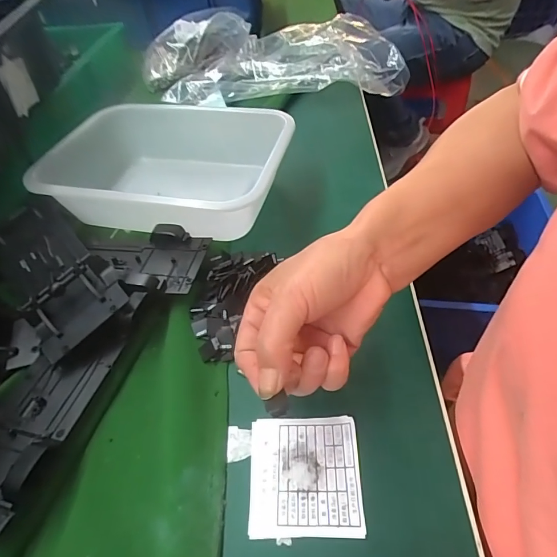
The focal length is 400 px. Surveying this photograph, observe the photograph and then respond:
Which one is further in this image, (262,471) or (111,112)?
(111,112)

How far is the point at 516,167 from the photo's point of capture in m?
0.273

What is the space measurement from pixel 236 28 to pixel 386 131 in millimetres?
822

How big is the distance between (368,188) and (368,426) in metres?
0.523

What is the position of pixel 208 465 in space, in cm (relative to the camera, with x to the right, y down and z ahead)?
(-4.5, 11.9, 25.4)

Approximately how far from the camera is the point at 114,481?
0.843 ft

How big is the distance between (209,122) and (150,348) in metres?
0.289

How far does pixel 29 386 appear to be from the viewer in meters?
0.297

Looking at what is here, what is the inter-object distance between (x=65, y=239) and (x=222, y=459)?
0.238 m

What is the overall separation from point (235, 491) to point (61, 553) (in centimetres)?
10.4

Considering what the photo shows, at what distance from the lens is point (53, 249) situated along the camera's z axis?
1.155ft

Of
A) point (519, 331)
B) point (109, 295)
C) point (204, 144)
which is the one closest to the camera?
point (519, 331)

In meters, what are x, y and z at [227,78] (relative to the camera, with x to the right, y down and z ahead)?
(-0.082, -0.323, 0.645)

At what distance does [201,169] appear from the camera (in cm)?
49.8

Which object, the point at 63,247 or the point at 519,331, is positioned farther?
the point at 63,247

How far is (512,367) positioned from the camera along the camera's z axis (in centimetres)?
19.9

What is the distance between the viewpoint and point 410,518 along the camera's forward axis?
0.233 meters

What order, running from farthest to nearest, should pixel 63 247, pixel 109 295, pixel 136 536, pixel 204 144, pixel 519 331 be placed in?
pixel 204 144, pixel 63 247, pixel 109 295, pixel 136 536, pixel 519 331

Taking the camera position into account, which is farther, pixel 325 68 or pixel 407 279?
pixel 325 68

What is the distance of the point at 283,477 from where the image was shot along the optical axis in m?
0.254

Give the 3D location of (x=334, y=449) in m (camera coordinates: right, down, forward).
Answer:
(0.037, 0.113, 0.263)

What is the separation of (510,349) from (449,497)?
0.103 m

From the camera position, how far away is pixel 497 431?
21.7cm
